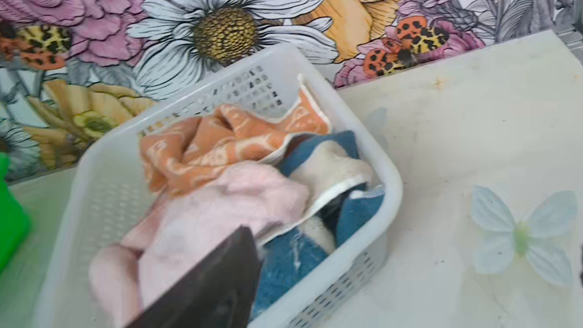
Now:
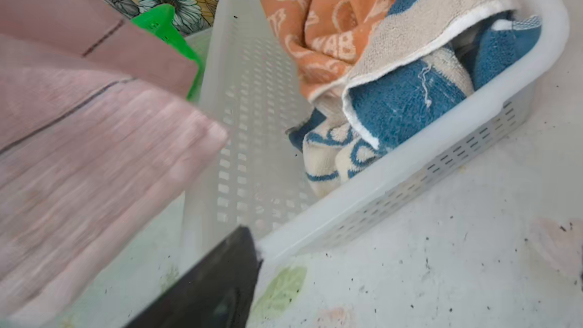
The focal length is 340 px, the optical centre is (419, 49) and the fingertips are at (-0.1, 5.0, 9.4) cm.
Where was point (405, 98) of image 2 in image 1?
[279, 262]
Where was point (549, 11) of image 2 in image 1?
[390, 182]
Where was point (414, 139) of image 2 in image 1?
[283, 298]
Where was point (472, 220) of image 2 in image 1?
out of view
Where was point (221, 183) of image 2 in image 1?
out of view
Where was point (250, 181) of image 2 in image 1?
out of view
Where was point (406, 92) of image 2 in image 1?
[280, 257]
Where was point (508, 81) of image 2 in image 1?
[361, 239]
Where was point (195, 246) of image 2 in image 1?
out of view
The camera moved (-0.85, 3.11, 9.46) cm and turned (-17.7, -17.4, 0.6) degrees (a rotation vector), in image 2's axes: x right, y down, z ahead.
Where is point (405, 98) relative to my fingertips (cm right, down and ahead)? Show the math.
Same point in image 1: (279, 262)
Lens distortion: small, but non-square pixels can throw off triangulation
Depth by eye: about 18.2 cm
Right of the camera: about -0.7 cm
Down from the camera: about 2.4 cm
From the fingertips = (right, down, depth) - fingertips = (-0.7, 2.4, 18.2) - (-0.1, 5.0, 9.4) = (-0.6, -2.6, 8.8) cm
Between the fingers? no
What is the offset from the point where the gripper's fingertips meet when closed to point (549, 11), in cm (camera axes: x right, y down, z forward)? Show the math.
Same point in image 1: (390, 182)
Lens distortion: small, but non-square pixels can throw off triangulation
Depth by eye: about 18.8 cm
Right of the camera = (x - centre x) * depth / focal length = (549 - 419) * 18.8 / 340 = 7.2 cm
Down from the camera = (y - centre y) * depth / focal length = (11 - 49) * 18.8 / 340 = -2.1 cm
From the fingertips = (right, down, depth) - fingertips = (7.2, -2.1, 18.8) - (-0.1, 5.0, 9.4) = (7.3, -7.1, 9.4) cm
Between the fingers? no
